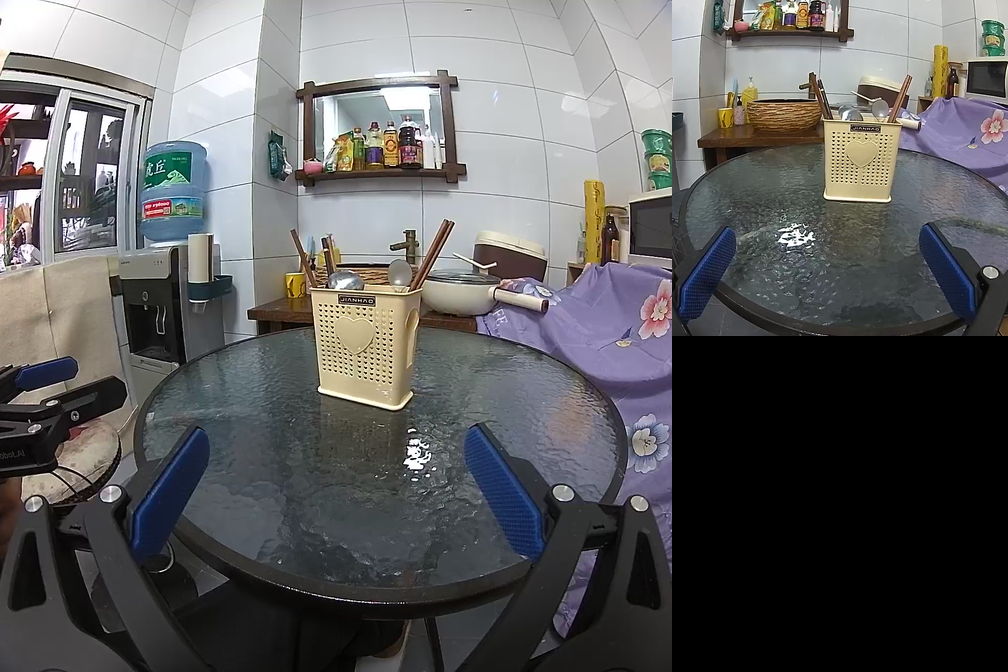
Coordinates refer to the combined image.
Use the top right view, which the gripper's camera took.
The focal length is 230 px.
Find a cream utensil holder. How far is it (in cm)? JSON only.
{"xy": [862, 162], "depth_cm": 41.6}
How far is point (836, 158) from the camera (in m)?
0.42
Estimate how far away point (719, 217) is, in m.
0.36
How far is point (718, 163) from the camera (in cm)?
97.6
